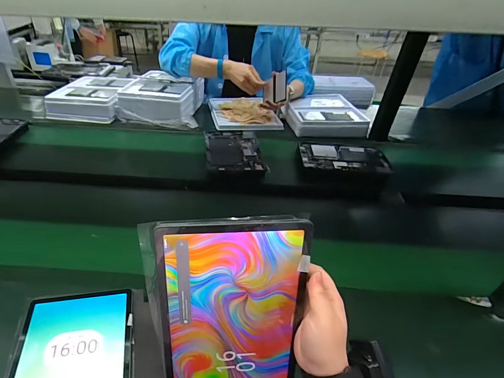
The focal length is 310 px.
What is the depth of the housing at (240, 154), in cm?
95.2
